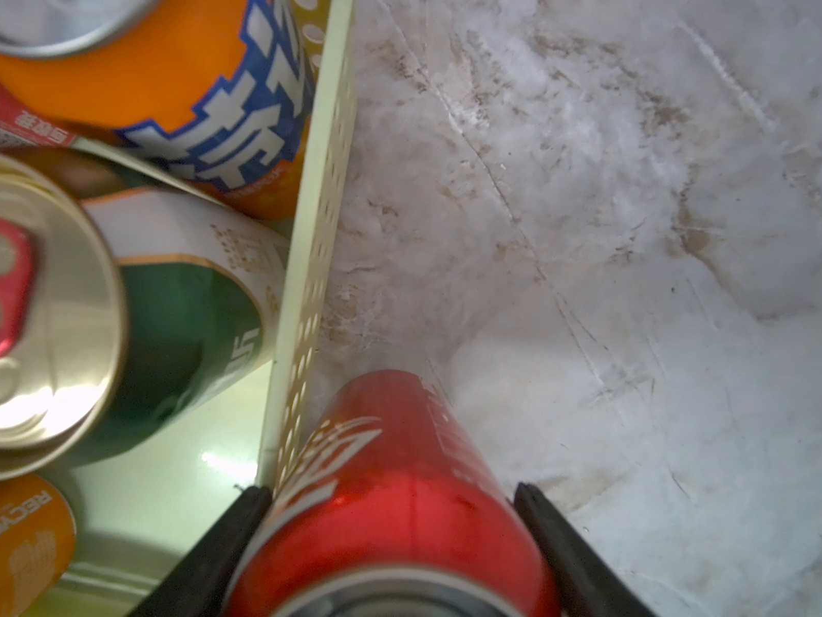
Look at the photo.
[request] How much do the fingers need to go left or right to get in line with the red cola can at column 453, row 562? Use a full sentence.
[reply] To be in line with the red cola can at column 453, row 562, the fingertips should slide 0.9 centimetres right.
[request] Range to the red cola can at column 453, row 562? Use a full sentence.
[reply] The camera sees the red cola can at column 453, row 562 at a depth of 5.5 centimetres.
